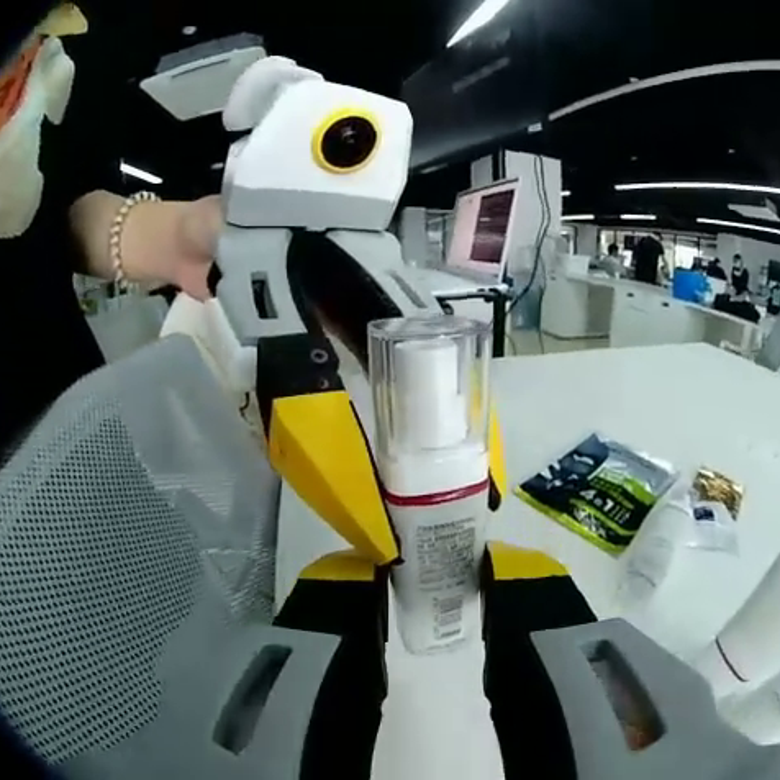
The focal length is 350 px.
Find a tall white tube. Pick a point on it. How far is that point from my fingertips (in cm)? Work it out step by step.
Where the fingertips would meet: at (464, 536), depth ≈ 12.8 cm
Tall white tube: at (428, 361), depth ≈ 7.1 cm
Ahead = object depth − fingertip depth = 7.1 − 12.8 = -5.7 cm
Right of the fingertips ≈ -1.3 cm
Down from the fingertips ≈ -6.2 cm
Total distance = √(ahead² + right² + down²) = √((-5.7)² + (-1.3)² + (-6.2)²) = 8.5 cm
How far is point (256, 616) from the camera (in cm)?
17.2
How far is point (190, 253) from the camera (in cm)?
14.7
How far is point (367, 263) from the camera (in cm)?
14.0
